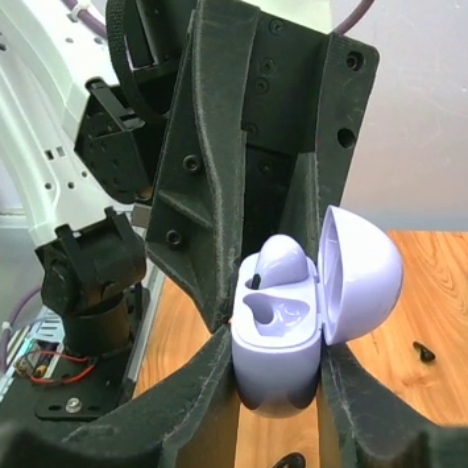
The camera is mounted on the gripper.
Which of the two, the white earbud near [284, 263] or the lilac charging case near [348, 293], is further from the camera? Format: JSON -> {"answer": "white earbud"}
What's the white earbud near [284, 263]'s width (cm)? Format: JSON -> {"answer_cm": 1.2}
